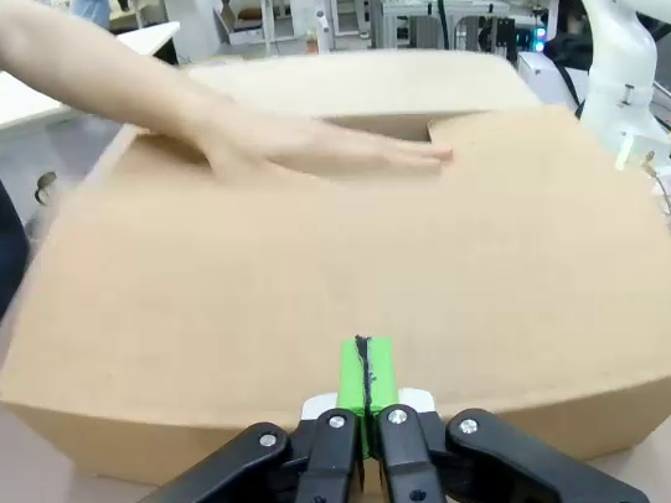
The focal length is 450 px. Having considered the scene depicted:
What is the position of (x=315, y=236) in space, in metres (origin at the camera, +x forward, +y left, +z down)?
(0.224, 0.010, -0.008)

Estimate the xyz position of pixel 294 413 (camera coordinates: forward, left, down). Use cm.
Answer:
(15.7, 1.5, 5.9)

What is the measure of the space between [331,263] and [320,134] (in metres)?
0.109

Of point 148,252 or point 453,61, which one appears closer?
point 148,252

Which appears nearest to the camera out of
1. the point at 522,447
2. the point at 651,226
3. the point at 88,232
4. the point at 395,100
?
the point at 522,447

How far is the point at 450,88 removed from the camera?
0.360 meters

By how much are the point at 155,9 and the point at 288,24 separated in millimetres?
1307

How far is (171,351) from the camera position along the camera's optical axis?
177 mm

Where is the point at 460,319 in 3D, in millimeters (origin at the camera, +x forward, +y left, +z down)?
(182, -52, 28)

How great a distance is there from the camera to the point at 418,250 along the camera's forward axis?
21.2 centimetres

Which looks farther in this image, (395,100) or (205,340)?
(395,100)

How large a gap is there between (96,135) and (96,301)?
287.6 centimetres

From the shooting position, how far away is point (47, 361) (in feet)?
0.569

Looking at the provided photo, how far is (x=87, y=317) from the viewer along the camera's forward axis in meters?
0.192

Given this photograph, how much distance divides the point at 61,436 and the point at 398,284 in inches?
7.13

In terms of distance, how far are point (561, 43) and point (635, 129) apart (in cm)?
140.2

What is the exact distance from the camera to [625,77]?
21.26 inches

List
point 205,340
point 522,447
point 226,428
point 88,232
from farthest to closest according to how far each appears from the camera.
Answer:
point 88,232
point 205,340
point 226,428
point 522,447

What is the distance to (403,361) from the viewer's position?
0.170 meters

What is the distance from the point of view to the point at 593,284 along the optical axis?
0.187 m

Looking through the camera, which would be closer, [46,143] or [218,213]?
[218,213]

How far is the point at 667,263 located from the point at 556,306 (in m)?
0.079

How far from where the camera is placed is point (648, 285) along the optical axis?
18.2 cm
